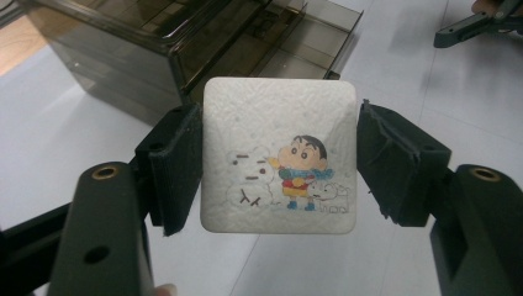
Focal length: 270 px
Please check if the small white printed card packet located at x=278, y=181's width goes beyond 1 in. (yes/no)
Yes.
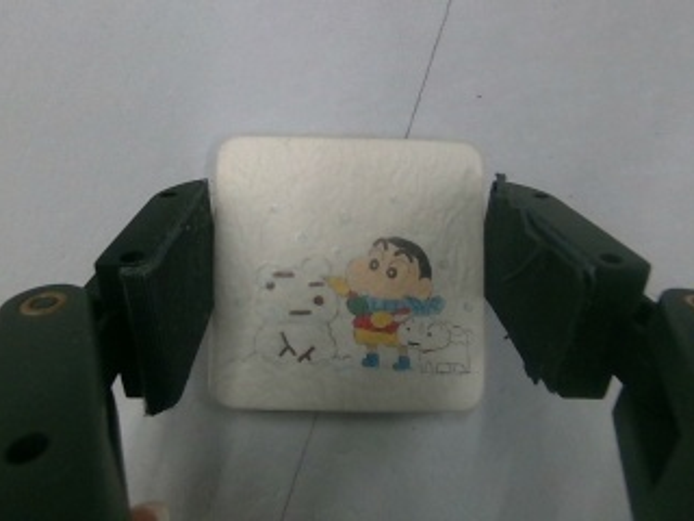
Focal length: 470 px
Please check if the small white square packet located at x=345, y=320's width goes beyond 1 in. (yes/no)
Yes.
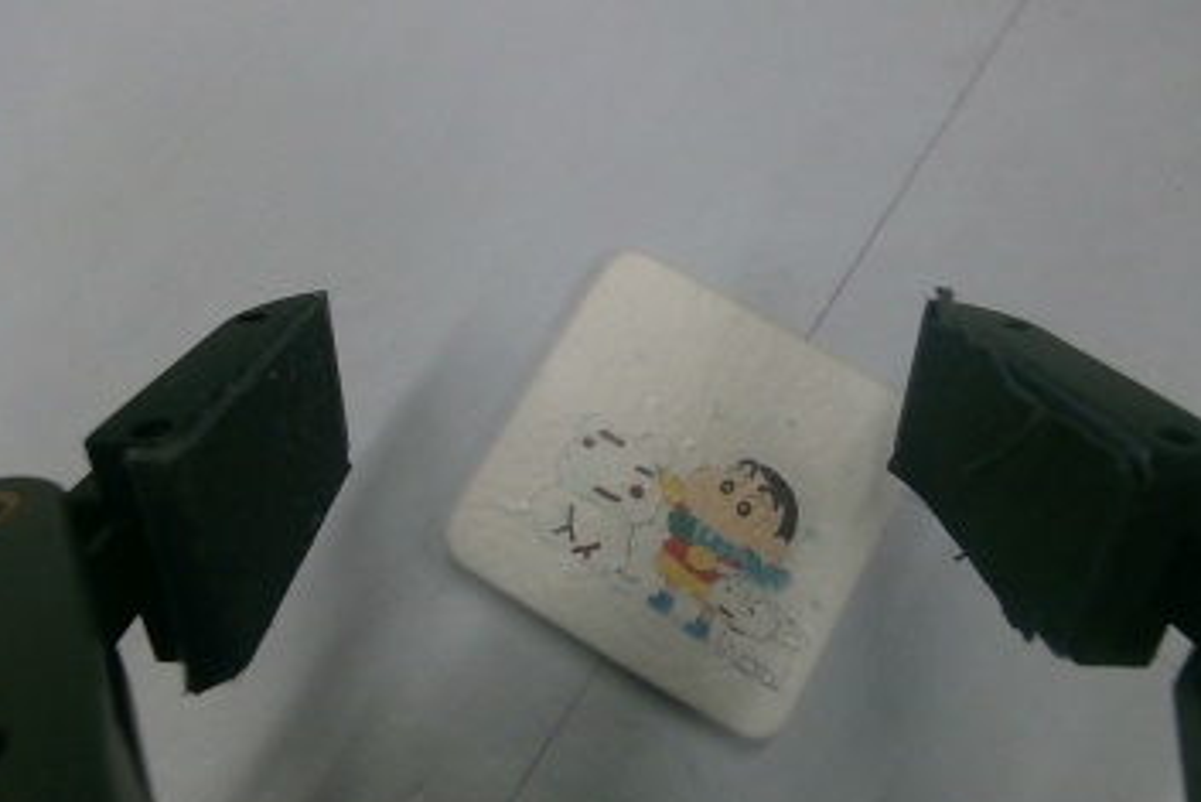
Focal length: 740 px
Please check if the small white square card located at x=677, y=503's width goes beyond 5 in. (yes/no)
No.
